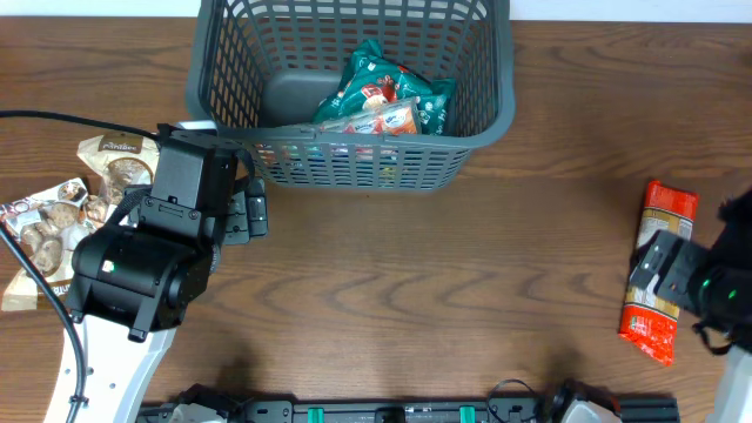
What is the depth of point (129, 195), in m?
0.555
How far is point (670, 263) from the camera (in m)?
0.545
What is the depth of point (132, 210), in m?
0.560
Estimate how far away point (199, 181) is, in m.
0.421
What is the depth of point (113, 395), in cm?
37.5
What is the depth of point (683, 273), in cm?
54.3
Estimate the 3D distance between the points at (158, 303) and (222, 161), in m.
0.127
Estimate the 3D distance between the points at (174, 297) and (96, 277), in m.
0.055
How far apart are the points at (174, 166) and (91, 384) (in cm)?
16.8
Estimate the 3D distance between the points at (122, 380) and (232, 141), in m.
0.210
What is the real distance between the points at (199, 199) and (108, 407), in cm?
16.3
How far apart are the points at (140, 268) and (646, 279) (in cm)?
49.8
